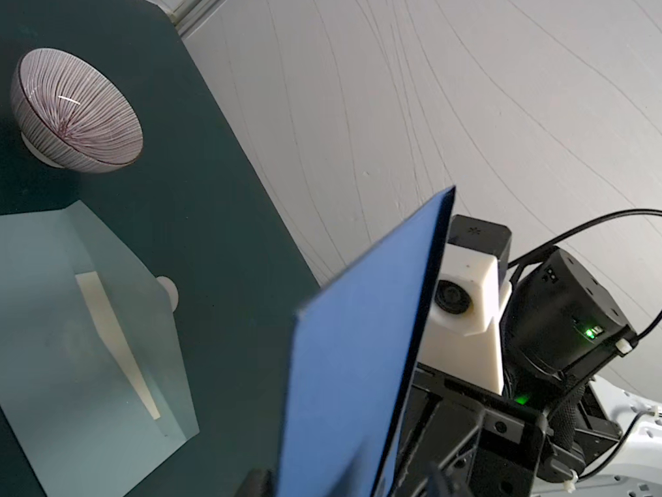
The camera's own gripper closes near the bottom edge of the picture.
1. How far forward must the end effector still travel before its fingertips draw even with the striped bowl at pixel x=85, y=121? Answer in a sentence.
In the gripper's forward direction, the gap from the tips to the striped bowl at pixel x=85, y=121 measures 13.7 inches.
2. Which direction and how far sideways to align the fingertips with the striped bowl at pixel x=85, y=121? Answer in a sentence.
Taken left-right from the claw, the striped bowl at pixel x=85, y=121 is located 9.8 inches left.
